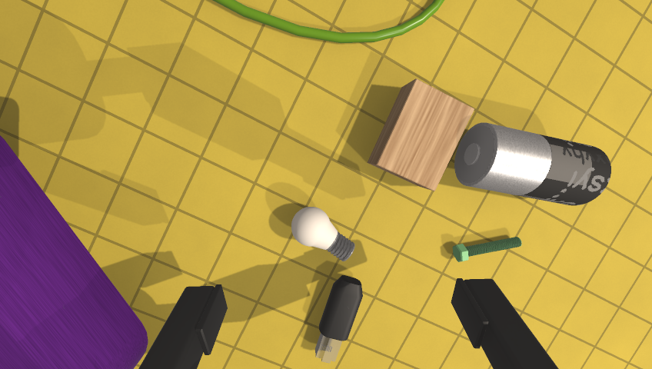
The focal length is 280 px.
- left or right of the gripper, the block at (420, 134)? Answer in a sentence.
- Relative to the end effector, the block at (420, 134) falls on the right.
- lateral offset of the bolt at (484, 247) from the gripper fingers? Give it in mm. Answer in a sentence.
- The left/right displacement of the bolt at (484, 247) relative to the tool tip is 87 mm to the right.
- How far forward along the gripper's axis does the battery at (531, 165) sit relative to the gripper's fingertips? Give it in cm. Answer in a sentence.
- The remaining forward travel before the fingers are even with the battery at (531, 165) is 3.3 cm.
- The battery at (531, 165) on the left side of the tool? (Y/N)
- N
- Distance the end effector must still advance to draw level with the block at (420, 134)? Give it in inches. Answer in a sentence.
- The axial distance from the jaws to the block at (420, 134) is 1.8 in.
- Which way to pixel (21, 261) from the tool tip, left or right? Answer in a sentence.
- Aligning the TCP with pixel (21, 261) requires a shift to the left.
